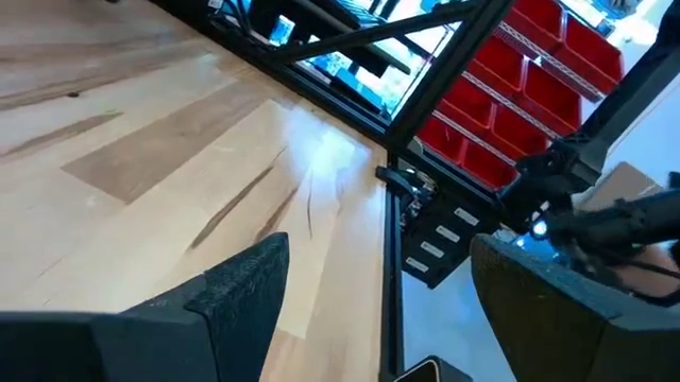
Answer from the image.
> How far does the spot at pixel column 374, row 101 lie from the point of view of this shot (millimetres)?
612 mm
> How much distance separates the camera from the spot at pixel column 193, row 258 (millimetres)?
206 mm
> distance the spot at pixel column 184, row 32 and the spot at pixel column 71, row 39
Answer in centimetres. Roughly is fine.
18 cm
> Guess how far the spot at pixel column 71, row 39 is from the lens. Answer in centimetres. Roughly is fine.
31 cm
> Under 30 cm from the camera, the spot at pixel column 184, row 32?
nope
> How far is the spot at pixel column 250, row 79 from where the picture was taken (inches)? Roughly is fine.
18 in
